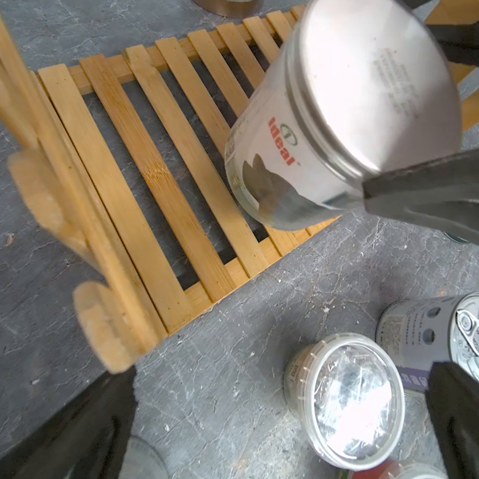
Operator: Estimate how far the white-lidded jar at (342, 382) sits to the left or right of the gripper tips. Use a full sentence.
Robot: The horizontal offset in the image from the tool tip to the white-lidded jar at (342, 382) is 1.6 inches to the right.
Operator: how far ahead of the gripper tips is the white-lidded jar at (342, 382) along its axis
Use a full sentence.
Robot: The forward offset of the white-lidded jar at (342, 382) from the gripper's fingertips along the gripper's axis is 2.4 inches.
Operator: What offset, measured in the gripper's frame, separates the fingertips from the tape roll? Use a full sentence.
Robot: Along the gripper's own axes, the tape roll is offset from the fingertips by 2.1 inches to the left, 4.9 inches up and 12.3 inches forward.
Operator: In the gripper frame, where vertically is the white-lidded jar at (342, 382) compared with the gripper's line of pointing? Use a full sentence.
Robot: To bring the jaws onto the white-lidded jar at (342, 382) vertically in the wrist view, the gripper should travel 3.4 inches down.
